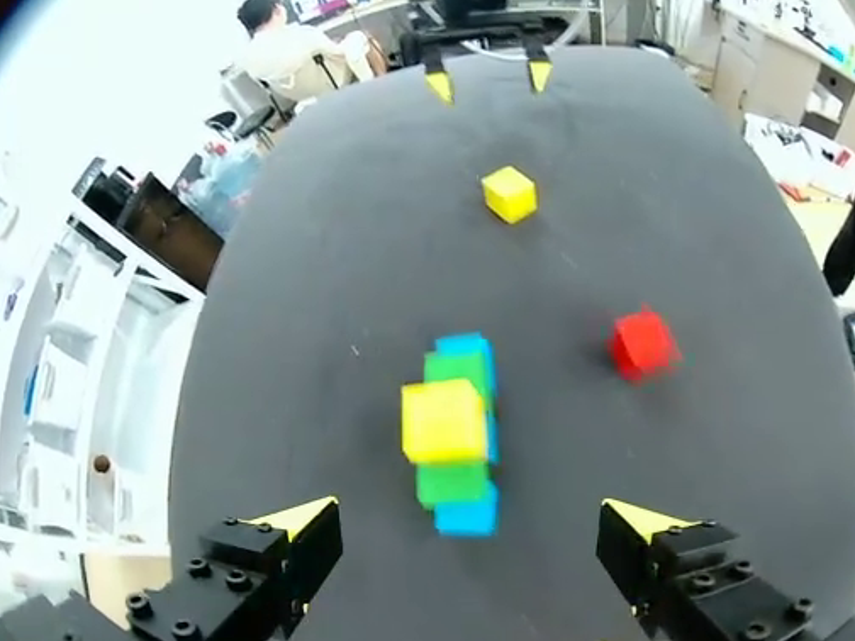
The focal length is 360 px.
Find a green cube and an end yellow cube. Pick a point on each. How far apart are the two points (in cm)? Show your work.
Green cube: at (445, 484), depth: about 16.8 cm
End yellow cube: at (509, 189), depth: about 26.1 cm
Difference in the image plane: about 20.8 cm
Depth difference = 26.1 - 16.8 = 9.3 cm
Distance = sqrt(difference in the image plane^2 + depth difference^2) = sqrt(20.8^2 + 9.3^2) = 22.8 cm
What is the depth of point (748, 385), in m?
0.20
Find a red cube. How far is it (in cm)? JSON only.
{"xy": [642, 348], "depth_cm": 20.0}
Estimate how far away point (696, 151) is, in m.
0.28
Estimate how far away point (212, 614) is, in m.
0.04
